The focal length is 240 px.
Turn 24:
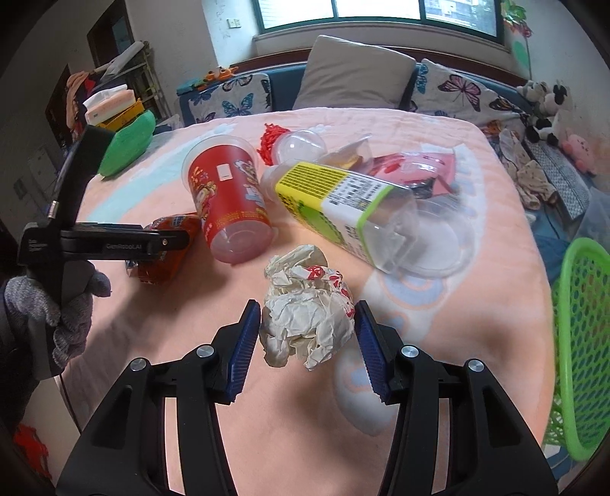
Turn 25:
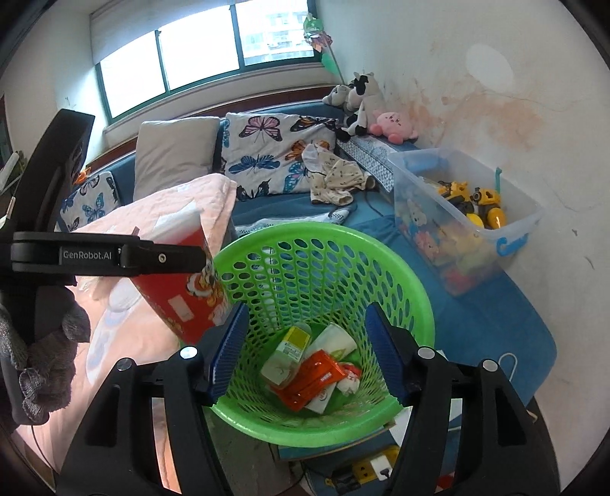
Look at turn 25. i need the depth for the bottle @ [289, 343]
329 mm
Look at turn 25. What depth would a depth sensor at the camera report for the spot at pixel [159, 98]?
1445 mm
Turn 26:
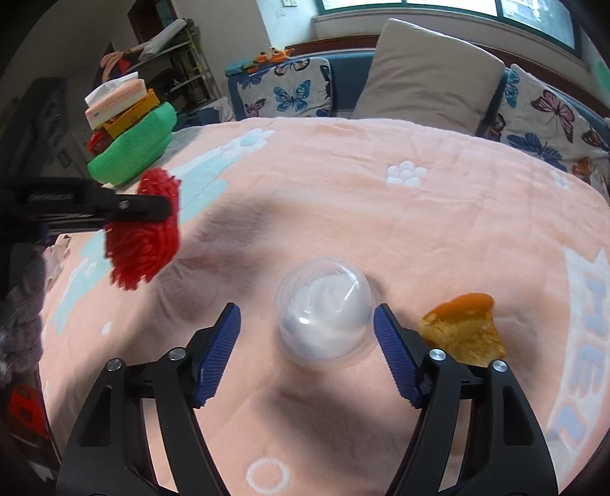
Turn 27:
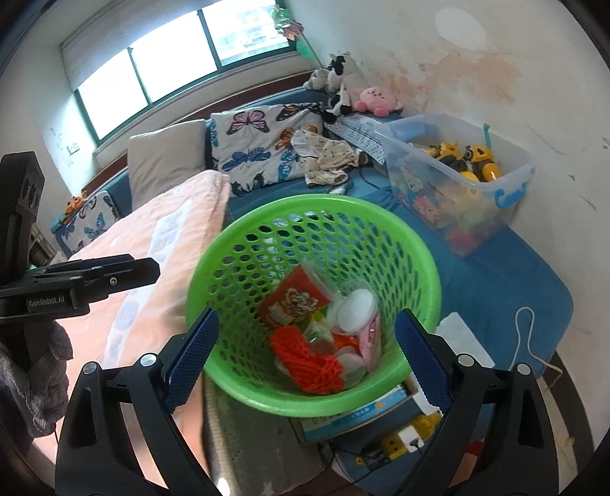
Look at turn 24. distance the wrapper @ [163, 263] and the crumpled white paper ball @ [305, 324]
174 mm
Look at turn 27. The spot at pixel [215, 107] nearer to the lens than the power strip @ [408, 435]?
Nope
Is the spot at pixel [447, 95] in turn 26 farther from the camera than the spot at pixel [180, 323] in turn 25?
Yep
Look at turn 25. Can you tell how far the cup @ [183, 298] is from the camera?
150 mm
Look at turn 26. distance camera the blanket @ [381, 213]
182 mm
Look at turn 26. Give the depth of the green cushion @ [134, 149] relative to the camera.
353 mm
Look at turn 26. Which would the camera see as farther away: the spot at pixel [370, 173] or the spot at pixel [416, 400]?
The spot at pixel [370, 173]
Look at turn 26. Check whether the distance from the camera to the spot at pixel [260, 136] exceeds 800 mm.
Nope
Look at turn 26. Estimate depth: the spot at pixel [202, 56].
1206 mm
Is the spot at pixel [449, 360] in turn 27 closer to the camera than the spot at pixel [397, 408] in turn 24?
Yep
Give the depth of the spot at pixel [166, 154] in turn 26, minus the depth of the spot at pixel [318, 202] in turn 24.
296 mm
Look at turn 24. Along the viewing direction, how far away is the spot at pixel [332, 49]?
821 mm
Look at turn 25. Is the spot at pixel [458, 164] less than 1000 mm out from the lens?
Yep
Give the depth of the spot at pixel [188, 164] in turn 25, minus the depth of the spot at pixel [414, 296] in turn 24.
869 mm
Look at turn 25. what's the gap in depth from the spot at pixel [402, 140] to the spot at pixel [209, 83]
536 mm
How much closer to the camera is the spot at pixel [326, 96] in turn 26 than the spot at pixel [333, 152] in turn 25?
244 mm
